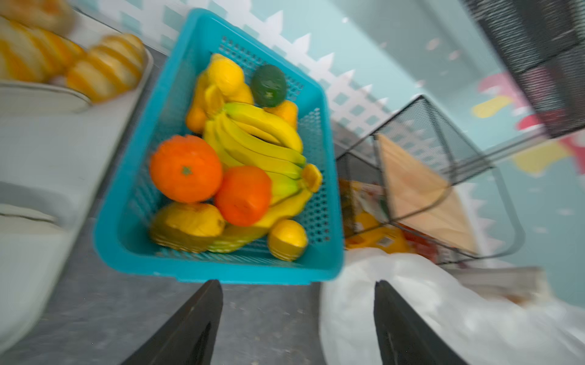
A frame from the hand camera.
the basket at (125, 246)_width	26.5 cm
sensor-to-orange at (244, 193) distance	24.1 cm
depth reading for the basket at (125, 246)	16.3 cm
